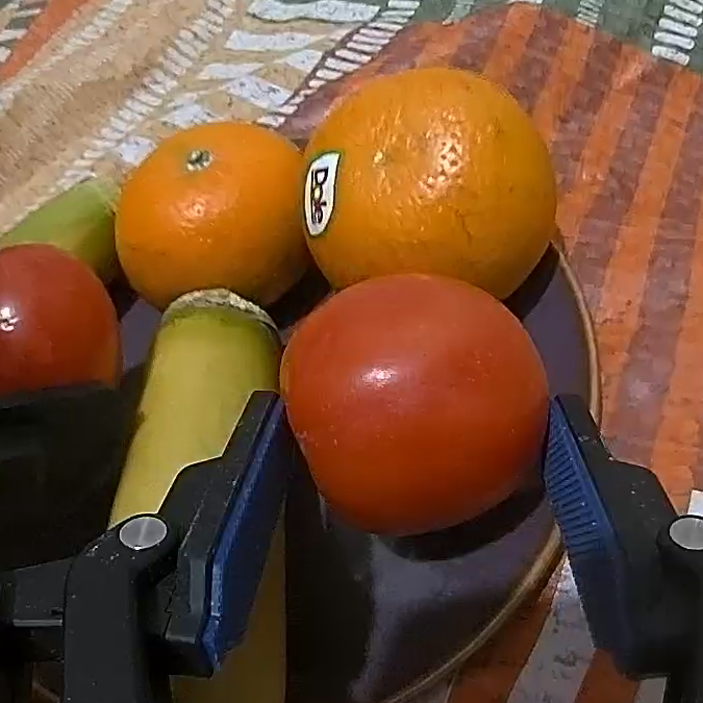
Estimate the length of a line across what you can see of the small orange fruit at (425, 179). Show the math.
Physical span ≈ 6.1 cm
Endpoints: (304, 172), (555, 188)
Span in the image = √((555 - 304)² + (188 - 172)²) = 252 px
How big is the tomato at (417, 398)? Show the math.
Physical span ≈ 4.5 cm
Endpoints: (367, 280), (469, 518)
Span in the image = √((469 - 367)² + (518 - 280)²) = 259 px
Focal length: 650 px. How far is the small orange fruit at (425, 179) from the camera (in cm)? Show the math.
Distance = focal length · physical span / span in the image = 650 · 6.1 / 252 = 15.7 cm
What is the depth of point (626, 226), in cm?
19.5
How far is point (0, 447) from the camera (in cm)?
9.5
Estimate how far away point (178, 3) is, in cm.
31.3
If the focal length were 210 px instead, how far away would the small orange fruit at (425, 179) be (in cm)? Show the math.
Distance = focal length · physical span / span in the image = 210 · 6.1 / 252 = 5.1 cm
